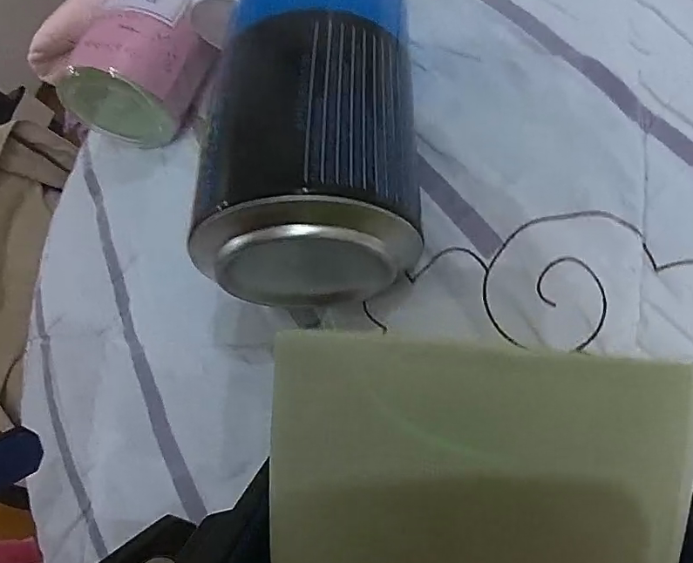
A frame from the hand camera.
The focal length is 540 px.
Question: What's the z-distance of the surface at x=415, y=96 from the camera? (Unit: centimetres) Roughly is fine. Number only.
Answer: 19

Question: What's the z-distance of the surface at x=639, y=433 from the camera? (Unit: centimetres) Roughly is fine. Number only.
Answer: 7

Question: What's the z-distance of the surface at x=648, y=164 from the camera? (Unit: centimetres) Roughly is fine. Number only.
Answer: 14

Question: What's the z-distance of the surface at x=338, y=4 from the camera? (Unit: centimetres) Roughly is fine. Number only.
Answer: 14

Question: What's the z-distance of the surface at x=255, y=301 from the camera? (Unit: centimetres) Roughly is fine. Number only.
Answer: 16

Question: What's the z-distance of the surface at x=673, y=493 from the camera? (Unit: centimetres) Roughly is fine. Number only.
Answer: 7

